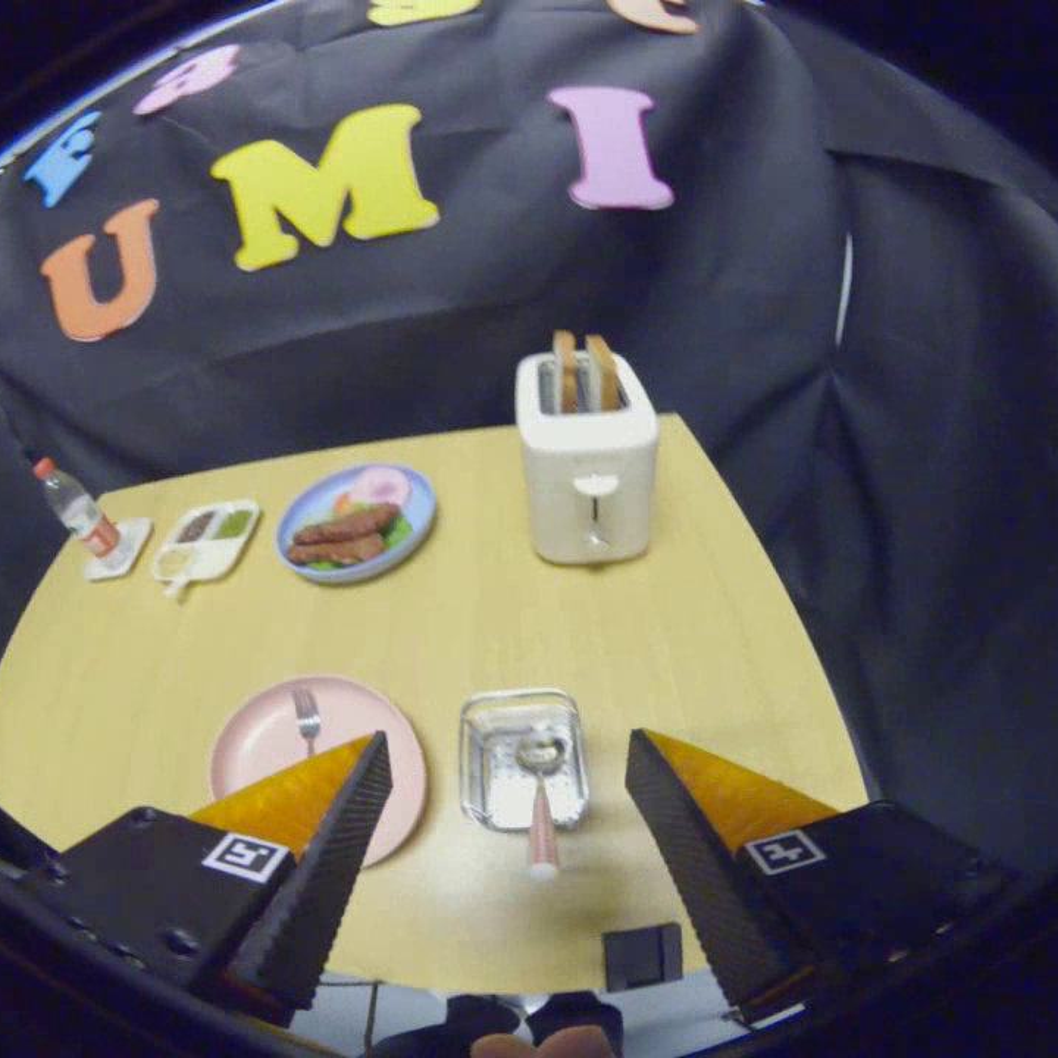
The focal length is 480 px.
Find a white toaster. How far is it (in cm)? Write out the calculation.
Location: (588, 459)
Opposite edges: (523, 458), (654, 458)
Apparent size = 654 - 523 = 131 px
True size ~ 11.3 cm
Depth = focal length * true size / apparent size = 480 * 11.3 / 131 = 41.4 cm
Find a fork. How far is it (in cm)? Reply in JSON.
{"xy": [307, 716], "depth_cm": 36.6}
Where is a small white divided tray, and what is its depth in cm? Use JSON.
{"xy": [204, 542], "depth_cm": 53.9}
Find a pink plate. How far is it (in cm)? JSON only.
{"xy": [256, 744], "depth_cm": 34.0}
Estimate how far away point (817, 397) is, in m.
0.754
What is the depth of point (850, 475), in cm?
72.5
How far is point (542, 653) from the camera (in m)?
0.420
